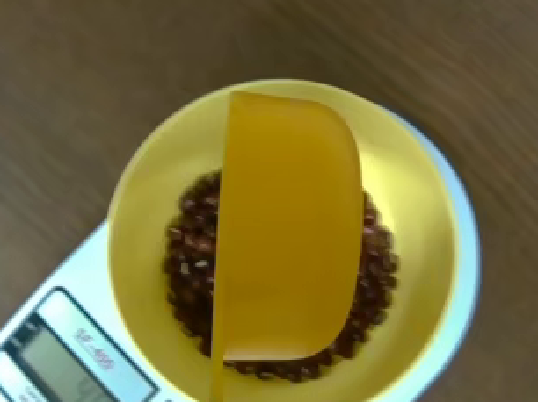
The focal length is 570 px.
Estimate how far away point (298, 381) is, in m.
0.220
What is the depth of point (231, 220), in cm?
11.4
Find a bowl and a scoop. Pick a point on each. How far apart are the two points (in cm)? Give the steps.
Bowl: at (176, 157), depth: about 22.0 cm
Scoop: at (290, 197), depth: about 11.6 cm
Offset across the image: about 4.0 cm
Depth offset = 22.0 - 11.6 = 10.4 cm
Distance = sqrt(offset across the image^2 + depth offset^2) = sqrt(4.0^2 + 10.4^2) = 11.1 cm
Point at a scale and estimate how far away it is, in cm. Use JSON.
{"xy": [67, 378], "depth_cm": 25.8}
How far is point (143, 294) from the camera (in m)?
0.213
